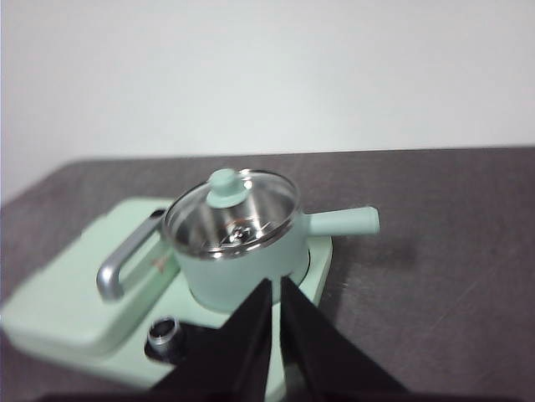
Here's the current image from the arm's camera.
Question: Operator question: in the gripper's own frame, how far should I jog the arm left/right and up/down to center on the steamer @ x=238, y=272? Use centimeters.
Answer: 3.6 left; 13.2 down

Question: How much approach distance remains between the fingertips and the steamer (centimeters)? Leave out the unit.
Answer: 22.0

